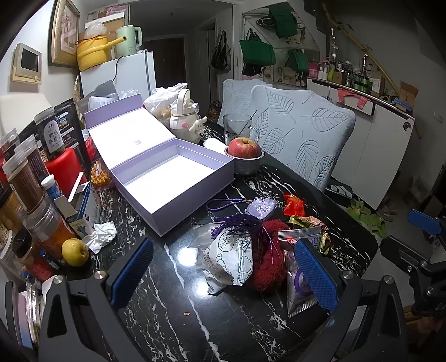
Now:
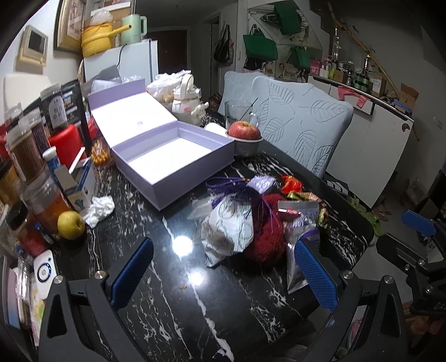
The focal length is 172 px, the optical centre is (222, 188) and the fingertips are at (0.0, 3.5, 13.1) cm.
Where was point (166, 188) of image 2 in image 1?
[166, 215]
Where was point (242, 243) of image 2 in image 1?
[241, 277]
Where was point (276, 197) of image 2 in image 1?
[277, 224]
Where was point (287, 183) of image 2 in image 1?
[289, 203]
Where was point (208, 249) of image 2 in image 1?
[209, 278]
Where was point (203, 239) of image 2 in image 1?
[204, 269]
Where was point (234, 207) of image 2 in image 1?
[233, 240]
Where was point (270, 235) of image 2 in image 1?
[270, 265]
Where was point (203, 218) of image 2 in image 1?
[204, 248]
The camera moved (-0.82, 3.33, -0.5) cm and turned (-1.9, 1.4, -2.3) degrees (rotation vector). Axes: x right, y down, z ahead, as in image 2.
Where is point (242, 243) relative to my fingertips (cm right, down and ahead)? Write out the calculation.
Match in image 1: (241, 277)
Lens distortion: too large to triangulate
Estimated depth ≈ 17.6 cm
Right of the camera ≈ 2.2 cm
Down from the camera ≈ 5.9 cm
From the fingertips = (right, down, depth) - fingertips = (2.2, 5.9, 17.6) - (0.0, 3.5, 13.1) = (2.2, 2.4, 4.5) cm
Between the fingers? no
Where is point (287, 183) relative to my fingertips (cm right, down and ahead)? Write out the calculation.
Match in image 1: (289, 203)
Lens distortion: too large to triangulate
Estimated depth ≈ 31.3 cm
Right of the camera ≈ 12.7 cm
Down from the camera ≈ -1.0 cm
From the fingertips = (right, down, depth) - fingertips = (12.7, -1.0, 31.3) - (0.0, 3.5, 13.1) = (12.7, -4.5, 18.2) cm
Between the fingers? no
